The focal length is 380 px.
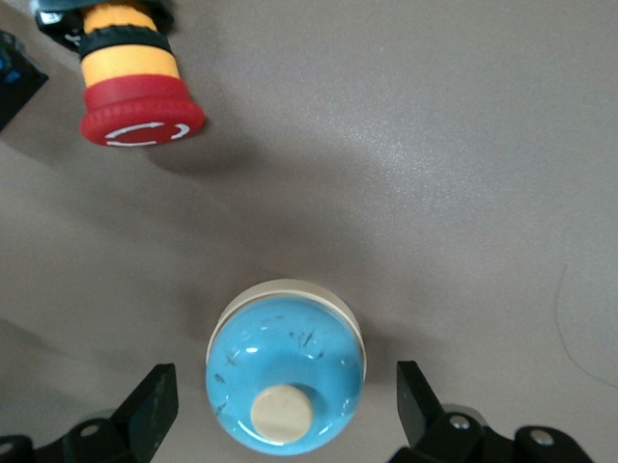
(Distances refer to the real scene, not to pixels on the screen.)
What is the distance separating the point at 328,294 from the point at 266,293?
25 mm

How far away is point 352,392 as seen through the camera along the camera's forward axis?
0.129 metres

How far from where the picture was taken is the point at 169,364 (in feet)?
0.481

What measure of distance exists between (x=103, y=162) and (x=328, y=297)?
0.102 metres

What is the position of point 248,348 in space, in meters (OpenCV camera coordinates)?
(-0.021, 0.039, 0.124)

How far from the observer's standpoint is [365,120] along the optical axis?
0.142m

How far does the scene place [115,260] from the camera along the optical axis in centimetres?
15.0

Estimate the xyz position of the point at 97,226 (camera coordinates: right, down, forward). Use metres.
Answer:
(-0.085, -0.003, 0.148)

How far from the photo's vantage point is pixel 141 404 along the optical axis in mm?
119

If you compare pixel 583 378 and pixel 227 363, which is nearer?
pixel 227 363

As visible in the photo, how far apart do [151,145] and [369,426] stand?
5.92 inches

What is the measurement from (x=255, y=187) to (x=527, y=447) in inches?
4.60

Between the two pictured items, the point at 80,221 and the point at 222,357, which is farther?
the point at 80,221

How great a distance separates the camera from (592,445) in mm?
168

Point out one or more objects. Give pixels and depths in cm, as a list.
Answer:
- blue bell [286, 371]: 12.2 cm

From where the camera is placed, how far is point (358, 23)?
0.136 meters

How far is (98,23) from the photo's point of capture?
110 millimetres
